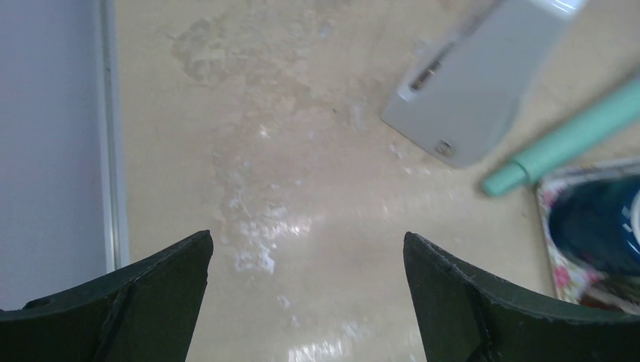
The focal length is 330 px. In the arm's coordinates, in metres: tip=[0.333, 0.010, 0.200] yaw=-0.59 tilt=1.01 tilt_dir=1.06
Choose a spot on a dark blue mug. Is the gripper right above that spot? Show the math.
Dark blue mug: at (594, 222)
Going straight down, the gripper lands at: (337, 237)
Error right in the image ≈ 0.208 m
Error up in the image ≈ 0.012 m
Image right, in the arm's axes = (cos(yaw), sin(yaw)) = (cos(-0.59), sin(-0.59)) = (0.831, -0.556)
Image up, in the arm's axes = (-sin(yaw), cos(yaw)) = (0.556, 0.831)
Move = error right · image right + error up · image up = 0.208 · (0.831, -0.556) + 0.012 · (0.556, 0.831) = (0.180, -0.106) m
New position = tip + move = (0.333, 0.010) + (0.180, -0.106) = (0.513, -0.096) m
Distance to move = √(0.180² + (-0.106)²) = 0.209 m
Lined up (within 0.02 m)? 0.209 ≥ 0.02, so no
